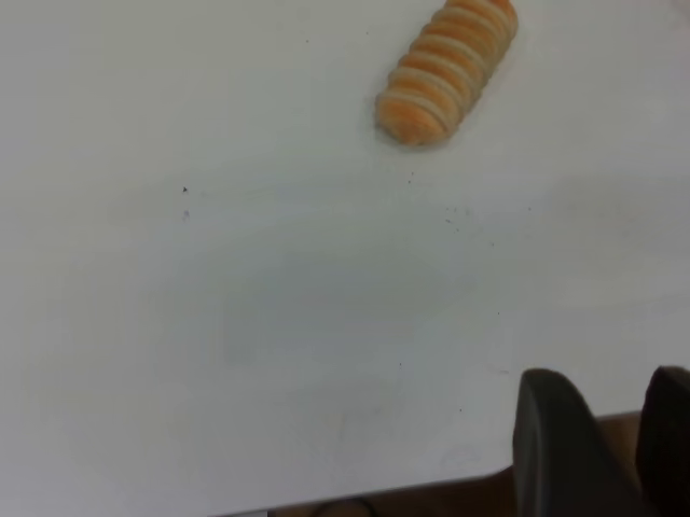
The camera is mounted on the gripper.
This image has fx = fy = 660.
### What distance separates the spot at pixel (x=532, y=207) from the camera?
(A) 0.33 metres
(B) 0.48 metres
(B) 0.48 metres

### At what distance from the camera does the spot at pixel (x=250, y=319) appear?
(A) 0.80 metres
(B) 0.45 metres
(B) 0.45 metres

### What's the length of the vector from the spot at pixel (x=250, y=319) to the spot at pixel (x=279, y=270)?
(A) 0.04 metres
(B) 0.06 metres
(A) 0.04 metres

